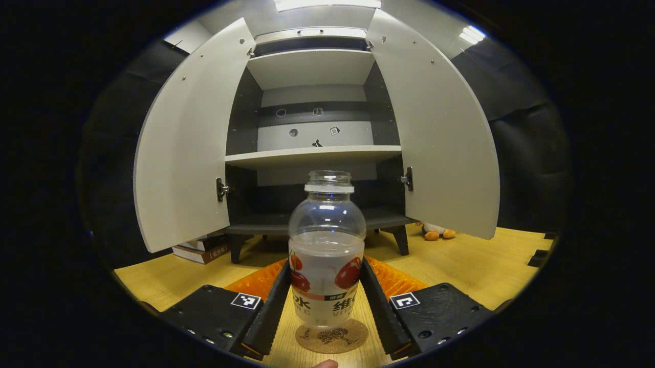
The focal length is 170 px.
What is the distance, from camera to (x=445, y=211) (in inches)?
9.47

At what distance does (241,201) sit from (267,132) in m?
0.357

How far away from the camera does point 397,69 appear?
29.3 cm

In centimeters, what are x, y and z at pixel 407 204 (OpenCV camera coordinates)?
(19.2, 5.1, 38.5)

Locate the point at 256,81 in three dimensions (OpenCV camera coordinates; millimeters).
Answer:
(-318, -512, 505)

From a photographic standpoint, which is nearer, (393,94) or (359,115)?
(393,94)

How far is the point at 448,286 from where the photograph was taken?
0.198 ft

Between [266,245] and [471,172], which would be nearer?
[471,172]

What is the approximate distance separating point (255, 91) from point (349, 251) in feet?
2.402

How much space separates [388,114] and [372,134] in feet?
0.650

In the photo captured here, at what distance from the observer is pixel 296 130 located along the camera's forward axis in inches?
24.59

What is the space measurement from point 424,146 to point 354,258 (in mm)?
295

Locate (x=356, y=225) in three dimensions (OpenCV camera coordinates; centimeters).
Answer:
(1.8, 3.1, 11.3)

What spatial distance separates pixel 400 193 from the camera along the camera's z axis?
42.7cm

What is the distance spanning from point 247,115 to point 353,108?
434 mm

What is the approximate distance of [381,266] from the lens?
0.381 ft

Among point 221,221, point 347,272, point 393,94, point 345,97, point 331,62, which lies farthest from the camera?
point 345,97

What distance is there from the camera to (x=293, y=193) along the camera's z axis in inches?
24.14

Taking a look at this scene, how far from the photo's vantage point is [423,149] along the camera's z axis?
29.5 cm

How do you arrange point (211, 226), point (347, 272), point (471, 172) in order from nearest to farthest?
1. point (347, 272)
2. point (471, 172)
3. point (211, 226)

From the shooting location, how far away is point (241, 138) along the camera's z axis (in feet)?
1.508

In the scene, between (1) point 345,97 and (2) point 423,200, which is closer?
(2) point 423,200

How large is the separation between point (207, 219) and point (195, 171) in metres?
0.109
